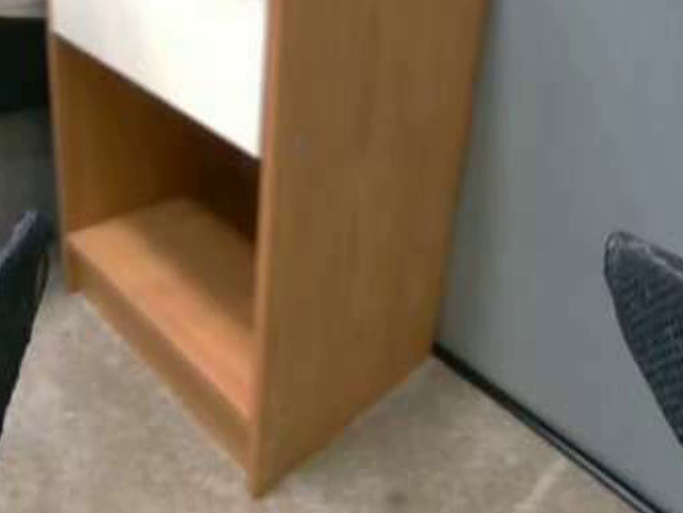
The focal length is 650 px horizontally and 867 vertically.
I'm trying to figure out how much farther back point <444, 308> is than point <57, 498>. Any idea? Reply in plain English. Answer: It's 0.239 meters farther away.
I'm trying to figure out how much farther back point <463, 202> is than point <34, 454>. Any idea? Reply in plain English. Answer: It's 0.154 meters farther away.
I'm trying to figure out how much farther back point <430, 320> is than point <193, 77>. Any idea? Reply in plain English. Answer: It's 0.257 meters farther away.
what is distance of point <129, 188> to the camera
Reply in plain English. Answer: Its depth is about 0.896 meters.
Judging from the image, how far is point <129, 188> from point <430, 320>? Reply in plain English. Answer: ~0.427 meters
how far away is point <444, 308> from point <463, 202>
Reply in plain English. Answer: Estimated: 0.109 meters.
